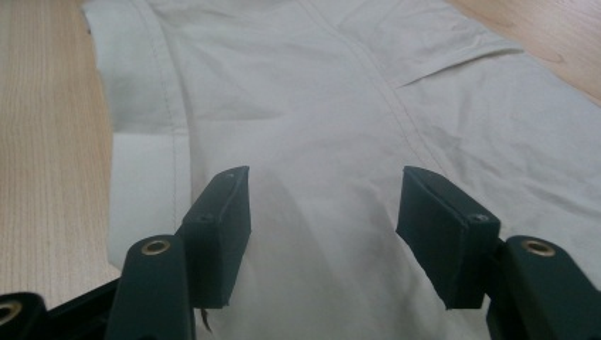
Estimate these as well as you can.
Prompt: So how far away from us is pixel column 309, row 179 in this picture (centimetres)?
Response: It's roughly 12.0 centimetres from the lens.

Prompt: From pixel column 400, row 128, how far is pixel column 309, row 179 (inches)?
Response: I get 2.5 inches.

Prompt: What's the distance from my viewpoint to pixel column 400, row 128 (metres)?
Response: It's roughly 0.156 metres from the lens.

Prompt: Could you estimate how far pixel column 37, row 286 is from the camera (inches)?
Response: The camera is 4.9 inches from pixel column 37, row 286.

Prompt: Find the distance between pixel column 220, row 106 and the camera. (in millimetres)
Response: 161 millimetres from the camera.

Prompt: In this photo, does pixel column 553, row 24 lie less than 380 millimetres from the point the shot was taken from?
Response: Yes

